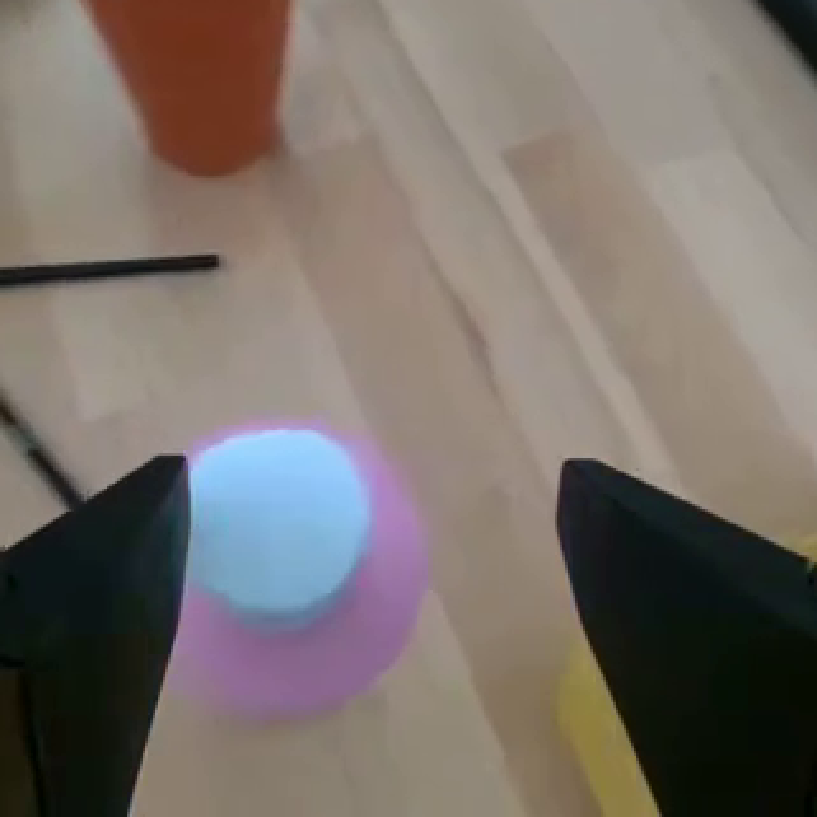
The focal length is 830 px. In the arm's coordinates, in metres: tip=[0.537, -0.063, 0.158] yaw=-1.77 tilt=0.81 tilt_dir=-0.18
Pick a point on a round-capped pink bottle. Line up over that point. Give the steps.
Round-capped pink bottle: pixel (278, 568)
Going straight down, the gripper lands at: (384, 505)
Error right in the image: about -0.014 m
Error up in the image: about -0.009 m
Image right, in the arm's axes = (cos(yaw), sin(yaw)) = (cos(-1.77), sin(-1.77)) = (-0.198, -0.980)
Image up, in the arm's axes = (-sin(yaw), cos(yaw)) = (0.980, -0.198)
Move = error right * image right + error up * image up = -0.014 * (-0.198, -0.980) + (-0.009) * (0.980, -0.198) = (-0.006, 0.016) m
New position = tip + move = (0.537, -0.063) + (-0.006, 0.016) = (0.531, -0.047) m
Distance to move = sqrt((-0.006)^2 + 0.016^2) = 0.017 m
Lined up to begin with (within 0.02 m)? 0.017 < 0.02, so yes
